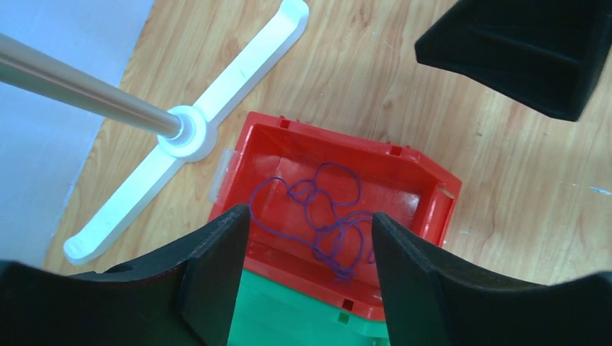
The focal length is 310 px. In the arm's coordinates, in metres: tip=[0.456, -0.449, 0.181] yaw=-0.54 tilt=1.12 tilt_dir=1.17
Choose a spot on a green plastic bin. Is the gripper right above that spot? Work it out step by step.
Green plastic bin: pixel (281, 317)
Spot straight below the gripper: (354, 232)
Error right in the image ≈ -0.071 m
Error up in the image ≈ -0.081 m
Image right, in the arm's axes = (cos(yaw), sin(yaw)) = (cos(-0.54), sin(-0.54)) = (0.858, -0.514)
Image up, in the arm's axes = (-sin(yaw), cos(yaw)) = (0.514, 0.858)
Move = error right * image right + error up * image up = -0.071 * (0.858, -0.514) + (-0.081) * (0.514, 0.858) = (-0.103, -0.033) m
New position = tip + move = (0.456, -0.449) + (-0.103, -0.033) = (0.353, -0.482) m
Distance to move = sqrt((-0.103)^2 + (-0.033)^2) = 0.108 m
Lined up (within 0.02 m)? 0.108 >= 0.02, so no
